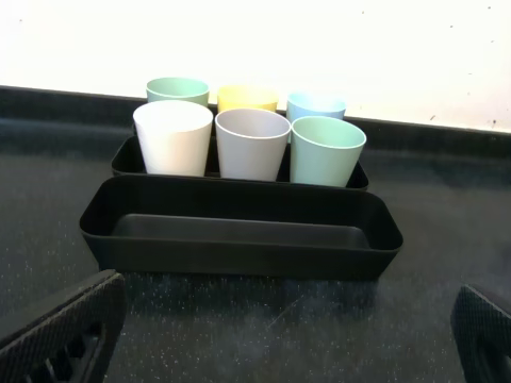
Q: Let me know the length of the black tray at x=166, y=223. (Unit: centimeters)
A: 26.0
Q: What is the Euclidean distance between the yellow cup at x=230, y=94 and the black tray at x=166, y=223, in centimeters?
A: 18.4
Q: Let me know the depth of the black tray at x=166, y=223. (Unit: centimeters)
A: 33.3
